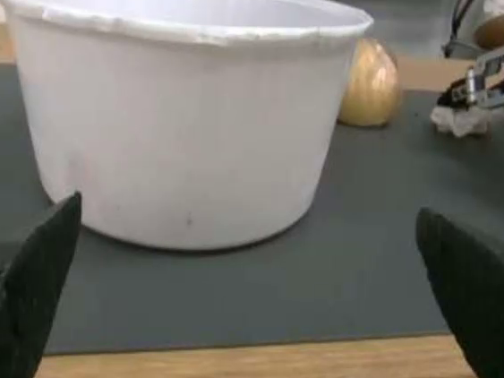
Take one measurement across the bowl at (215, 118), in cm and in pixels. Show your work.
Actual span ≈ 17.7 cm
Endpoints: (22, 92), (331, 134)
Span in pixels = √((331 - 22)² + (134 - 92)²) = 312 px
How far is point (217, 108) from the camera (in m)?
0.207
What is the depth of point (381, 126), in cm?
45.8
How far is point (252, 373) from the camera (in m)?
0.188
